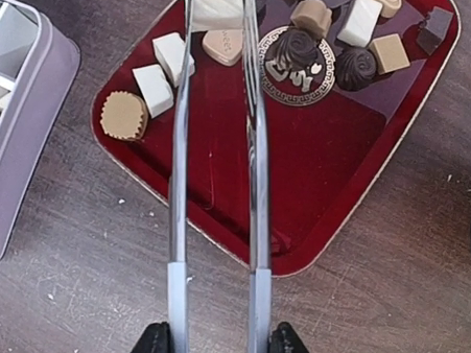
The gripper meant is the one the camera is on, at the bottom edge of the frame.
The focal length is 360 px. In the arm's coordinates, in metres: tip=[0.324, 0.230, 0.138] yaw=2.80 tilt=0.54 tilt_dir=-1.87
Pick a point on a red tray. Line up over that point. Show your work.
Red tray: pixel (332, 145)
Going straight down, the gripper lands at: (225, 258)
Error right in the image ≈ 0.072 m
Error up in the image ≈ 0.070 m
Image right, in the arm's axes = (cos(yaw), sin(yaw)) = (cos(2.80), sin(2.80)) = (-0.942, 0.335)
Image up, in the arm's axes = (-sin(yaw), cos(yaw)) = (-0.335, -0.942)
Move = error right × image right + error up × image up = 0.072 × (-0.942, 0.335) + 0.070 × (-0.335, -0.942) = (-0.091, -0.042) m
Target = tip + move = (0.324, 0.230) + (-0.091, -0.042) = (0.233, 0.188) m
Length of the move = √((-0.091)² + (-0.042)²) = 0.100 m
Lined up before moving (within 0.02 m)? 0.100 ≥ 0.02, so no
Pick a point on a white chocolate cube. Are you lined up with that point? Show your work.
White chocolate cube: pixel (358, 28)
Going straight down, the gripper lands at: (225, 258)
Error right in the image ≈ 0.092 m
Error up in the image ≈ 0.145 m
Image right, in the arm's axes = (cos(yaw), sin(yaw)) = (cos(2.80), sin(2.80)) = (-0.942, 0.335)
Image up, in the arm's axes = (-sin(yaw), cos(yaw)) = (-0.335, -0.942)
Move = error right × image right + error up × image up = 0.092 × (-0.942, 0.335) + 0.145 × (-0.335, -0.942) = (-0.135, -0.106) m
Target = tip + move = (0.324, 0.230) + (-0.135, -0.106) = (0.189, 0.124) m
Length of the move = √((-0.135)² + (-0.106)²) = 0.172 m
Lined up (within 0.02 m)? 0.172 ≥ 0.02, so no
